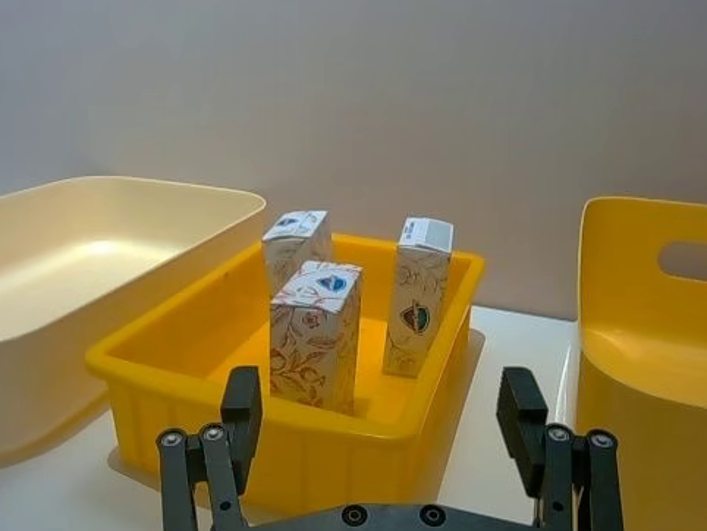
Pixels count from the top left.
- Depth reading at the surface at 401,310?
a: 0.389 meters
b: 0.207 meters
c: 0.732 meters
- a: 0.389 meters
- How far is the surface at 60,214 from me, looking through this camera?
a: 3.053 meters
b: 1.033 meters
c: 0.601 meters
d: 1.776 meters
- c: 0.601 meters
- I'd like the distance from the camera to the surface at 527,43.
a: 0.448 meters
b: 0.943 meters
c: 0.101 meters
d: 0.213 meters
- a: 0.448 meters
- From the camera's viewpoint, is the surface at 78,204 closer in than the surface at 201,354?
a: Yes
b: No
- b: No
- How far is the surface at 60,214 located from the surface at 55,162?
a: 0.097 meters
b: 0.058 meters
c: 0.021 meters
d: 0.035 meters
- a: 0.097 meters
